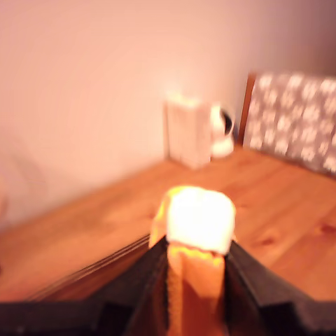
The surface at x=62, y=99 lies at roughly 55.5 cm from the camera.
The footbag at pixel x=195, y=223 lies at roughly 10.3 cm from the camera.
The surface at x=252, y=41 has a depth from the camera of 78.9 cm.
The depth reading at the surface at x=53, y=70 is 52.8 cm.
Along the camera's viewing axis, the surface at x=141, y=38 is 60.2 cm out.
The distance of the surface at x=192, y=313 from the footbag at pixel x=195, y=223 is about 2.7 cm.
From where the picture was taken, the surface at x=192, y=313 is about 9.7 cm away.
